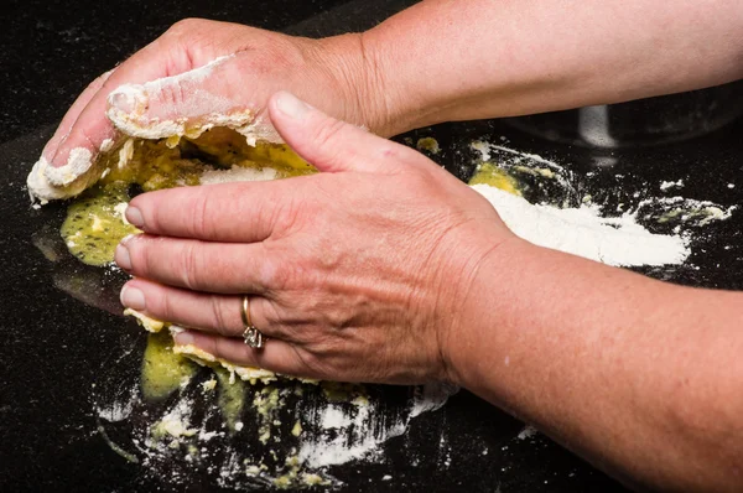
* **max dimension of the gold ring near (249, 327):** 0.9 inches.
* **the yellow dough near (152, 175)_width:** 6.4 inches.
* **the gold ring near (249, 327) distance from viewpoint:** 21.5 inches.
